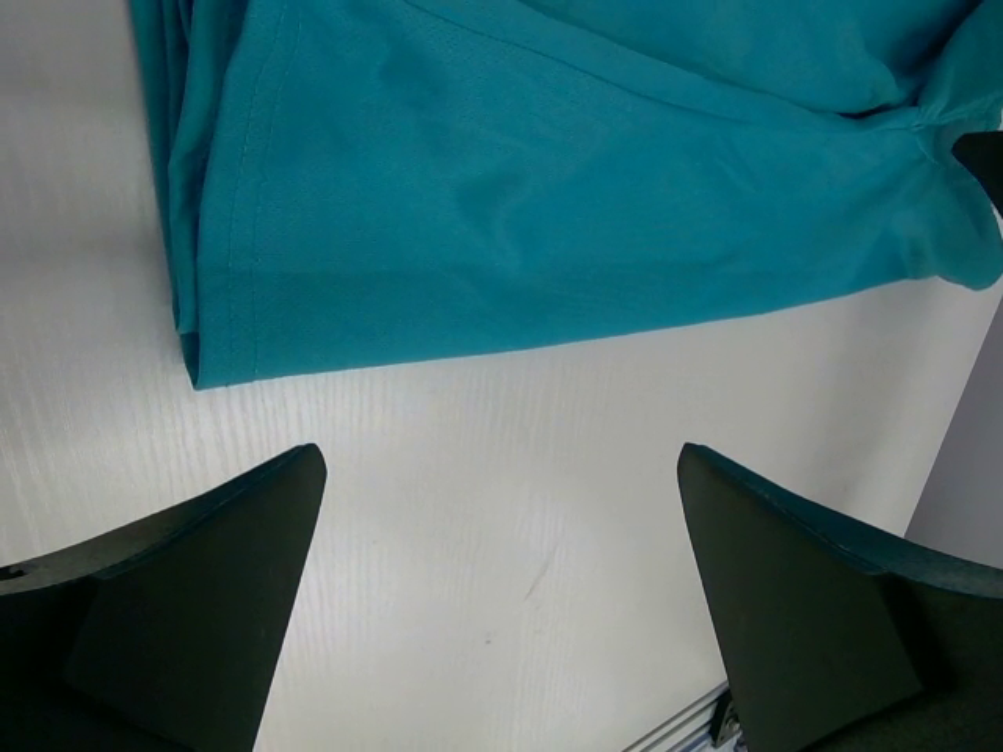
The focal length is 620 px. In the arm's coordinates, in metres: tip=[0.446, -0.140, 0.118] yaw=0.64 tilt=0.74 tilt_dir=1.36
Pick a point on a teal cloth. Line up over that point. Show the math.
Teal cloth: at (398, 180)
Spot straight below the gripper: (356, 348)
Error right in the image ≈ 0.021 m
Error up in the image ≈ 0.055 m
Image right, in the arm's axes = (cos(yaw), sin(yaw)) = (cos(0.64), sin(0.64)) = (0.802, 0.597)
Image up, in the arm's axes = (-sin(yaw), cos(yaw)) = (-0.597, 0.802)
Move = error right · image right + error up · image up = 0.021 · (0.802, 0.597) + 0.055 · (-0.597, 0.802) = (-0.016, 0.057) m
New position = tip + move = (0.446, -0.140) + (-0.016, 0.057) = (0.430, -0.083) m
Distance to move = √((-0.016)² + 0.057²) = 0.059 m
Lined up to begin with (within 0.02 m)? 0.059 ≥ 0.02, so no
